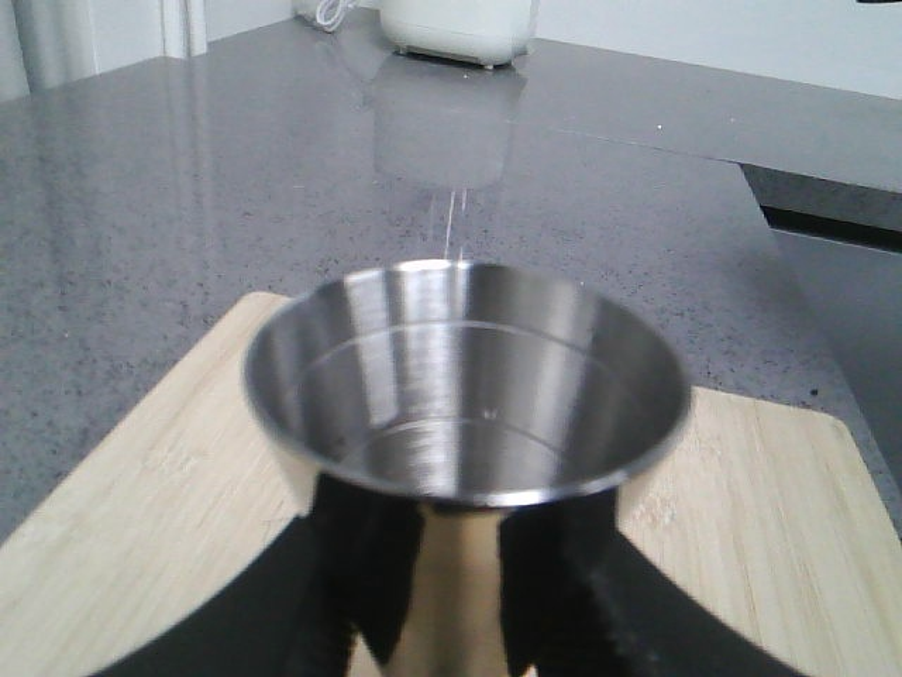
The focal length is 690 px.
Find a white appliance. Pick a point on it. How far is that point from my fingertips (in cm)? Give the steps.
Where the fingertips would meet: at (449, 508), depth ~ 11.6 cm
White appliance: at (458, 28), depth ~ 90.1 cm
Forward = object depth - fingertip depth = 90.1 - 11.6 = 78.5 cm
Right of the fingertips ~ 0.9 cm
Down from the fingertips ~ -39.5 cm
Distance = sqrt(forward**2 + right**2 + down**2) = sqrt(78.5**2 + 0.9**2 + (-39.5)**2) = 87.9 cm
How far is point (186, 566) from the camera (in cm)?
20.0
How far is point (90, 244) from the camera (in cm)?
38.6
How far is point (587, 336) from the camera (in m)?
0.087
